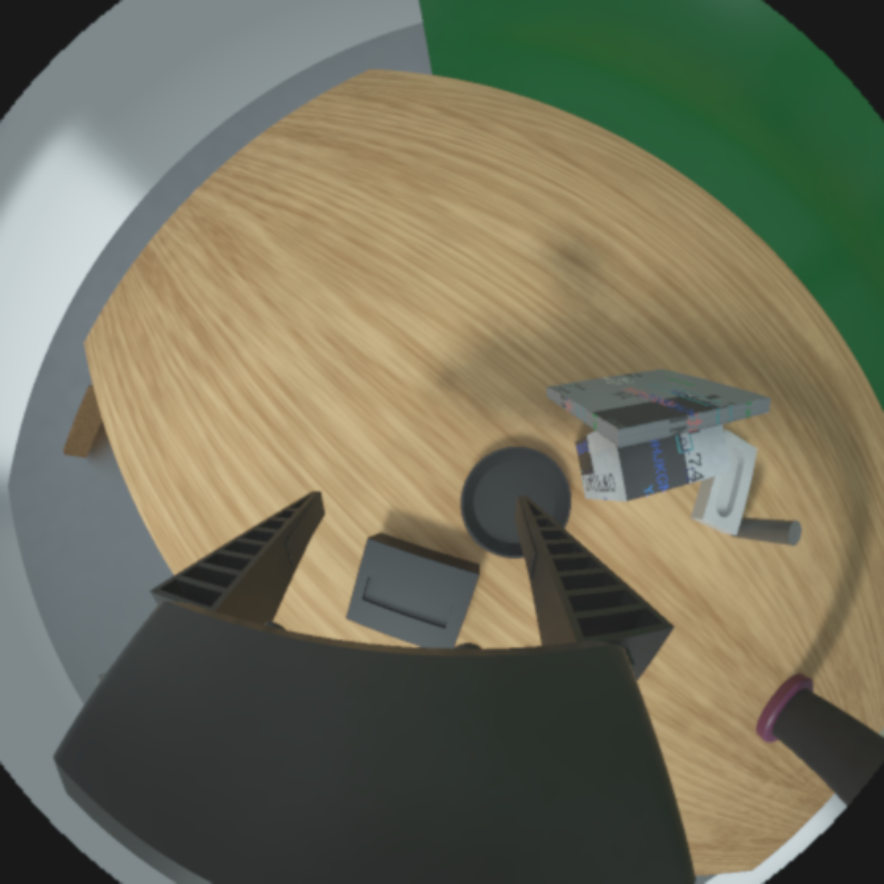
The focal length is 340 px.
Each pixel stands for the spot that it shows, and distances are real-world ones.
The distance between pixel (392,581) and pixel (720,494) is 260 mm.
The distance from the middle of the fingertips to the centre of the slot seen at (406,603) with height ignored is 72 mm.
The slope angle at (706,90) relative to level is 90 deg.
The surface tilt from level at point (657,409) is 64 deg.
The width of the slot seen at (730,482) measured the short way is 21 mm.
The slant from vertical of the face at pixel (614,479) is 1 deg.
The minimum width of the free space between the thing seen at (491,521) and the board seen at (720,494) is 111 mm.
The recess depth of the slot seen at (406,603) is 4 mm.
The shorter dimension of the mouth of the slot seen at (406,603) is 18 mm.
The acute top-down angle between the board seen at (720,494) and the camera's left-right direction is 67 deg.
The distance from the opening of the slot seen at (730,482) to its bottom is 9 mm.
